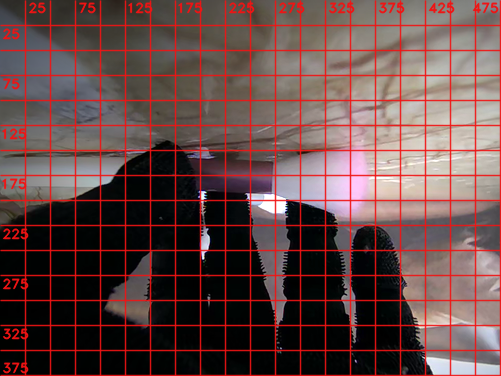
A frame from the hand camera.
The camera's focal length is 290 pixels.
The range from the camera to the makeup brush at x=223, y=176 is 107 mm.
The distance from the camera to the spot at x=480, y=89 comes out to 49 mm.
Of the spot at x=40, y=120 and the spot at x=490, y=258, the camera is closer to the spot at x=40, y=120.
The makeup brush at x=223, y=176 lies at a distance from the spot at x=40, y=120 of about 56 mm.
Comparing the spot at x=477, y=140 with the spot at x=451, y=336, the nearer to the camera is the spot at x=477, y=140.
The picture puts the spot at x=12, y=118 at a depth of 71 mm.
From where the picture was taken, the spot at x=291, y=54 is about 40 mm away.
